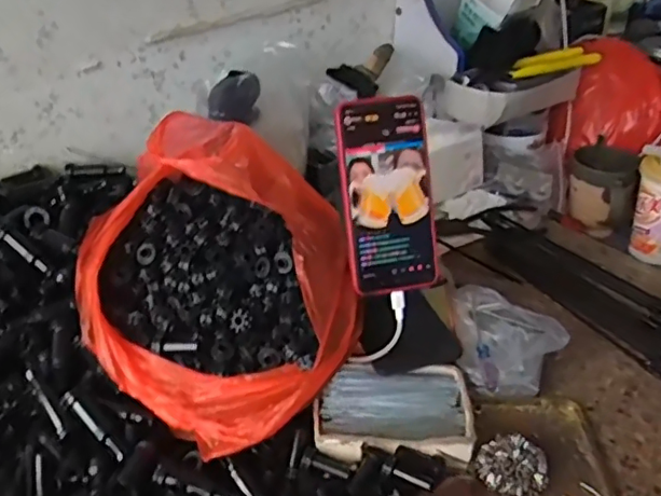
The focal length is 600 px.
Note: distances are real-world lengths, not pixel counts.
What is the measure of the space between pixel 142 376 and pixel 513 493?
29.8 centimetres

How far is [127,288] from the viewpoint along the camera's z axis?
20.35 inches

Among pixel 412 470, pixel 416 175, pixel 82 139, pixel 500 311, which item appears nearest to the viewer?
pixel 412 470

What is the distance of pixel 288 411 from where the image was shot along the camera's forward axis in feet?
1.510

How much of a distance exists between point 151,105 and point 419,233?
401mm

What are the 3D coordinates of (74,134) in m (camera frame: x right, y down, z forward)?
(-0.302, -0.134, 0.699)

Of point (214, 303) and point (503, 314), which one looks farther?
point (503, 314)

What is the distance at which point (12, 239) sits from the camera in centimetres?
55.3

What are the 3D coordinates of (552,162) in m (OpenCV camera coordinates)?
(0.297, -0.115, 0.825)

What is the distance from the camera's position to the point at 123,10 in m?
0.681

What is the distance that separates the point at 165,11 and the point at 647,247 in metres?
0.678

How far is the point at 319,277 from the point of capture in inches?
20.07

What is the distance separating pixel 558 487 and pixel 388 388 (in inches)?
5.88

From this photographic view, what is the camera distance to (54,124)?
68.1cm

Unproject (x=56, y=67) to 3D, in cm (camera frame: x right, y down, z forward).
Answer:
(-30.5, -20.1, 65.8)

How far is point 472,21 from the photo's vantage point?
928 mm

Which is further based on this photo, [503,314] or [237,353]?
[503,314]

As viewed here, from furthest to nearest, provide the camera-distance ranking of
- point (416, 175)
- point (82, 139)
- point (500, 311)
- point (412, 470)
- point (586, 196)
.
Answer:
point (586, 196) → point (82, 139) → point (500, 311) → point (416, 175) → point (412, 470)

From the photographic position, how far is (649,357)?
23.24 inches

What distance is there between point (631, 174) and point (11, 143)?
2.539ft

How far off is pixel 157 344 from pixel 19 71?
14.54 inches

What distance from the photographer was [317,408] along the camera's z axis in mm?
506

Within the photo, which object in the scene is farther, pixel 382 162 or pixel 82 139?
pixel 82 139
